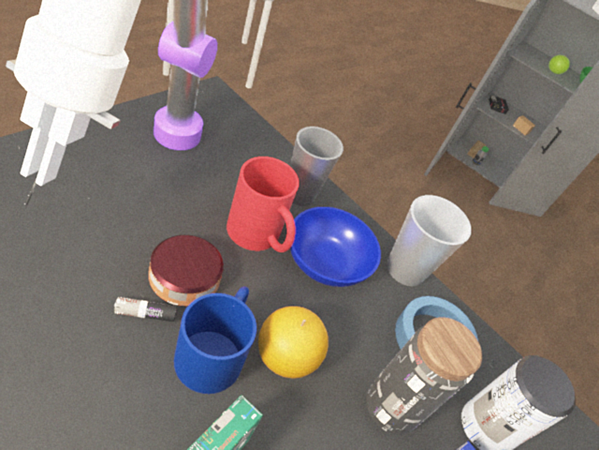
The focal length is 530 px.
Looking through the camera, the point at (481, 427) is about 23 inches away.
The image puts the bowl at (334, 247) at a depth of 29 inches.
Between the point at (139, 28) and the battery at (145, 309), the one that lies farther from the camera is the point at (139, 28).
